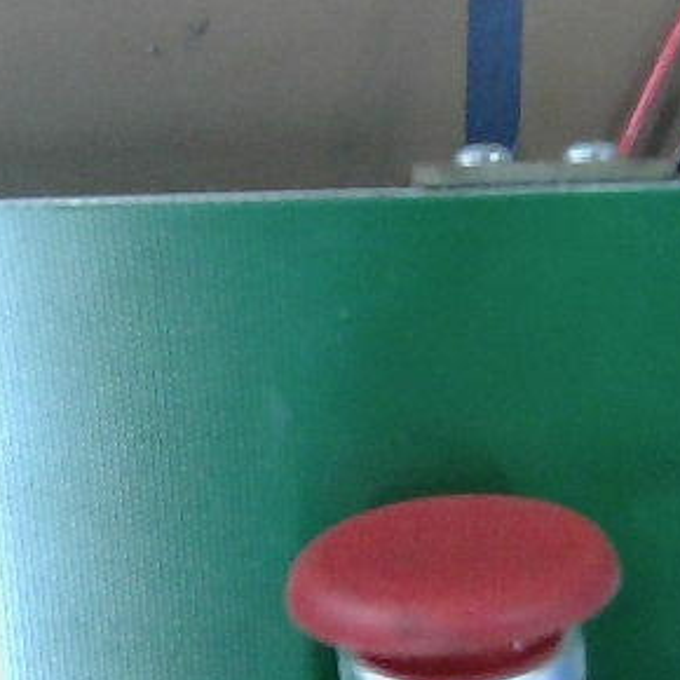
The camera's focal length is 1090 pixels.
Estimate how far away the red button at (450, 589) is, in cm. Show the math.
True size ≈ 4.0 cm
Edges: (289, 589), (617, 589)
Size in pixels = 617 - 289 = 328 px
Distance = focal length · true size / size in pixels = 1090 · 4.0 / 328 = 13.3 cm
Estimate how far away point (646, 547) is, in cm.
14.9
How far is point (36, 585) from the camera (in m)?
0.154
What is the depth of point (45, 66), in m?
0.209
